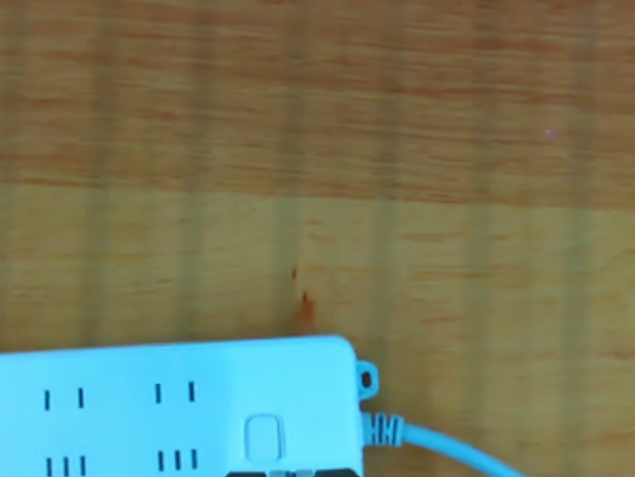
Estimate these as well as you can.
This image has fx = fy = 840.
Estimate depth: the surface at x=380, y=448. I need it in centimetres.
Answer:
roughly 33.8 centimetres
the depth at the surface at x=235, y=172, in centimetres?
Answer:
roughly 34.9 centimetres
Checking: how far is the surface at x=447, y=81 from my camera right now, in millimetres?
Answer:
roughly 353 millimetres
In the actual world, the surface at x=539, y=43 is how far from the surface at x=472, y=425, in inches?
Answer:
roughly 6.3 inches
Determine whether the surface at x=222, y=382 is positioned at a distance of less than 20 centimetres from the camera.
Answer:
no
